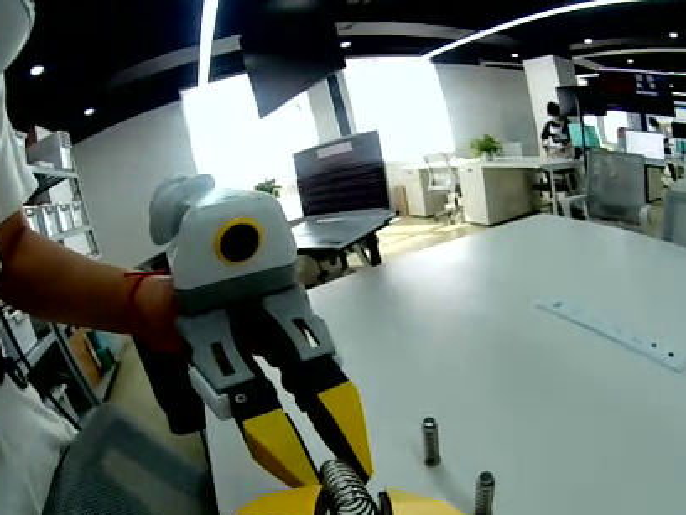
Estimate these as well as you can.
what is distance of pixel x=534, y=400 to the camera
Roughly 0.35m
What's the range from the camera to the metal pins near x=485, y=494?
Roughly 0.21m
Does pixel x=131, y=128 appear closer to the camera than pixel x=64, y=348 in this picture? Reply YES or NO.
NO
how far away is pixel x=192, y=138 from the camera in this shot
Roughly 3.90m
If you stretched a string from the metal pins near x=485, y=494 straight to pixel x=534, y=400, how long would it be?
Roughly 0.18m
